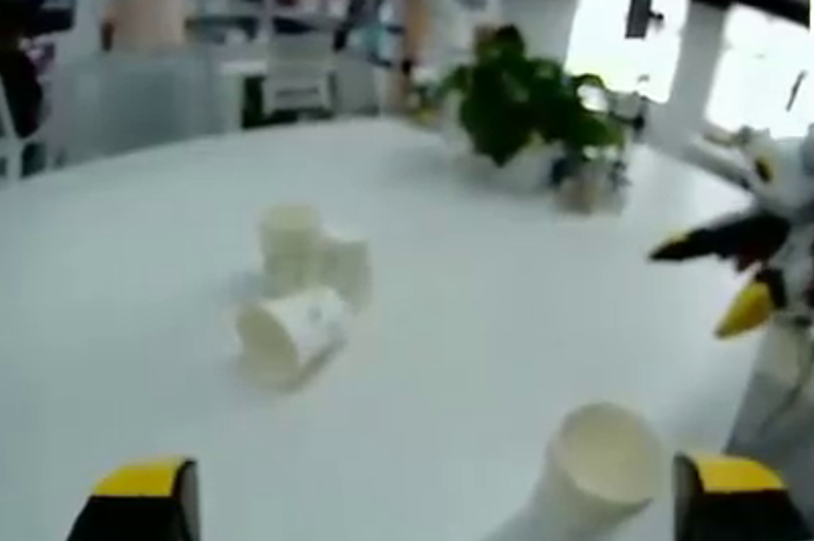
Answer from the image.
Q1. A bar sliding in from the right side of the image would reach which one last, the paper cup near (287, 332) or the plant?
(A) the paper cup
(B) the plant
A1. A

Q2. If the paper cup were moved to exactly where the plant is, would it look smaller in the photo?
(A) yes
(B) no
A2. A

Q3. Is a rightward move in the image the correct choice for getting from the plant to the paper cup?
(A) no
(B) yes
A3. A

Q4. If both were identical tools, which would look smaller to this wrist camera, the paper cup or the plant?
(A) the paper cup
(B) the plant
A4. B

